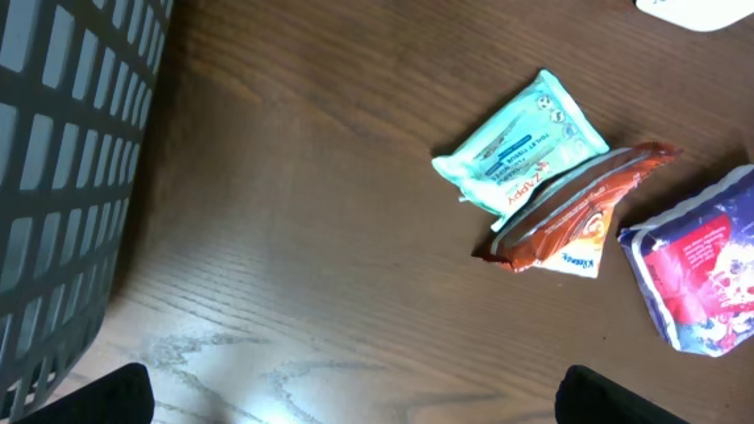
The TCP must translate sideways to align with the purple packet, by 27.8 centimeters right.
The fingertips would draw even with the purple packet after a forward move of 23.1 centimeters.
